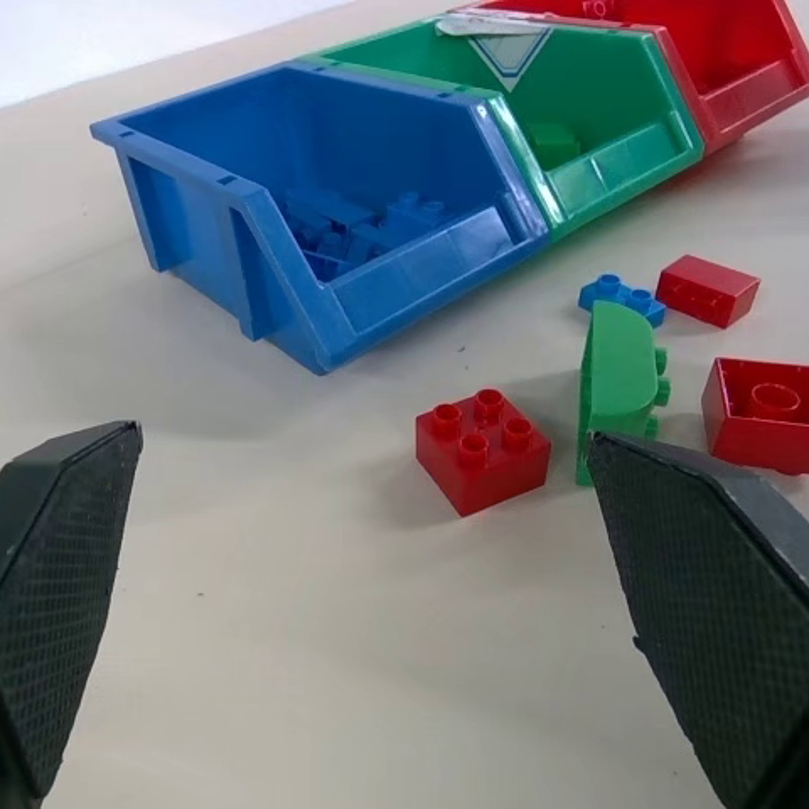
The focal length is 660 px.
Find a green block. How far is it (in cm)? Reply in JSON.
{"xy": [622, 383], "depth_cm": 20.1}
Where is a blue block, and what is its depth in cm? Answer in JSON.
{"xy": [300, 135], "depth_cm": 36.0}
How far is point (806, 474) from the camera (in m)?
0.20
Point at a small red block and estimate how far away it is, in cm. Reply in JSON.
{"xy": [696, 287], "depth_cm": 26.2}
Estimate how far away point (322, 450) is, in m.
0.24
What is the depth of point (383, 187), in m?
0.33
